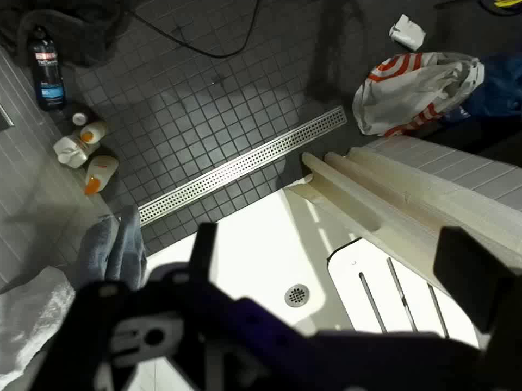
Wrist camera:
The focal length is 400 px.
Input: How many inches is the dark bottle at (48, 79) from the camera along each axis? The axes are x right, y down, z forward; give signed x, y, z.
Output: -22.4, -12.6, 43.2
